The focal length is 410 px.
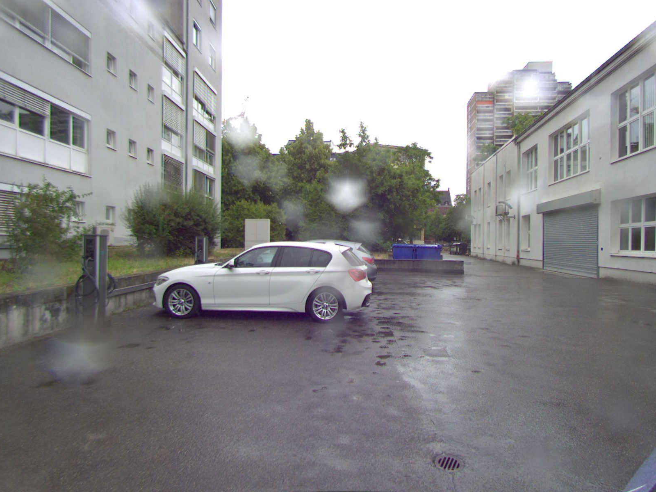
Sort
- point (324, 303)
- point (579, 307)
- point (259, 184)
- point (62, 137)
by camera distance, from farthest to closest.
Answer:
point (259, 184) → point (62, 137) → point (579, 307) → point (324, 303)

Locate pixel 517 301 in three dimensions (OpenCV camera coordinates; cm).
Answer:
(491, 137, 1031)

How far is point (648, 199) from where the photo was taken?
47.3ft

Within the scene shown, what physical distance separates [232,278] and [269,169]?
36.1 meters

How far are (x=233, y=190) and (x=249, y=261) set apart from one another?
3348 centimetres

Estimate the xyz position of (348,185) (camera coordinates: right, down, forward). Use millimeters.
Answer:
(1411, -3933, 27169)

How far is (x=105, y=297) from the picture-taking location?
24.8 ft

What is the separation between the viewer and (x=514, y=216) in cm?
2870

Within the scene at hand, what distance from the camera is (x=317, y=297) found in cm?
742

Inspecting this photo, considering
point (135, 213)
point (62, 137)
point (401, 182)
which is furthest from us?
point (401, 182)

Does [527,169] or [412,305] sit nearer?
[412,305]

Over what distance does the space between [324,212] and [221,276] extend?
19561mm

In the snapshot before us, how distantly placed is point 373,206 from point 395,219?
1.80m

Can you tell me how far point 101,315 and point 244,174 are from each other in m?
34.3

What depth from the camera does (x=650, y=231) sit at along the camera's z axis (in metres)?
16.7

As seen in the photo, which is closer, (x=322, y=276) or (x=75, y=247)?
(x=322, y=276)

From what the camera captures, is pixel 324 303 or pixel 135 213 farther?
pixel 135 213

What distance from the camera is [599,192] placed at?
1702 cm

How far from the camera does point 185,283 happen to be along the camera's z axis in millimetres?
7674

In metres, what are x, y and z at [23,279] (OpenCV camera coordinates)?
(-5.20, 0.55, 7.24)

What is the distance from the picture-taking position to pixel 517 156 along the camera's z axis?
2999cm

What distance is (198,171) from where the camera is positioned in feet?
90.9

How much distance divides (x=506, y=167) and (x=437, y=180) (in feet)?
85.4
